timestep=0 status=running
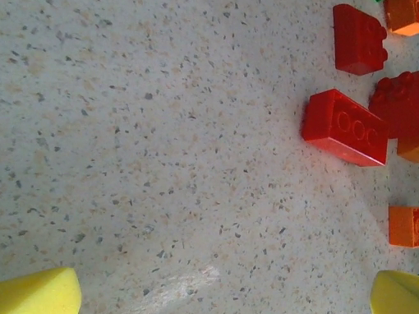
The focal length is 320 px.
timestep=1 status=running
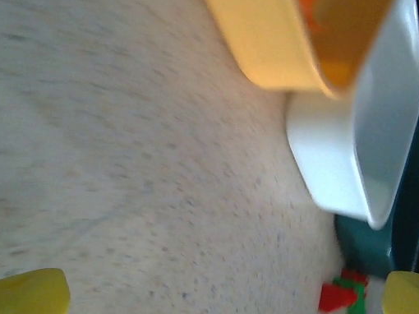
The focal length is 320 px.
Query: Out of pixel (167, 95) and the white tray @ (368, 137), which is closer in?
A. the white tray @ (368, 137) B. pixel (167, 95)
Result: B
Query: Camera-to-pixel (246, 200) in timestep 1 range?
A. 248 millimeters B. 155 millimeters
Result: A
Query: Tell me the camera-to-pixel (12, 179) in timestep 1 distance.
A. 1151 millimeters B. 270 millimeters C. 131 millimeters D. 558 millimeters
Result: C
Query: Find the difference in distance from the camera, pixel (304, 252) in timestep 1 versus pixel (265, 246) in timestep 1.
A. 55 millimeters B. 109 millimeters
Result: A
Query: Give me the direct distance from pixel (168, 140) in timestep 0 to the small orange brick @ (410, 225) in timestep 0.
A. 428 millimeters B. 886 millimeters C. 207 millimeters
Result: C
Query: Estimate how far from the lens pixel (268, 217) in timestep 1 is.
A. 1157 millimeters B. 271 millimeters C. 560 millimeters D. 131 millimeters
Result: B
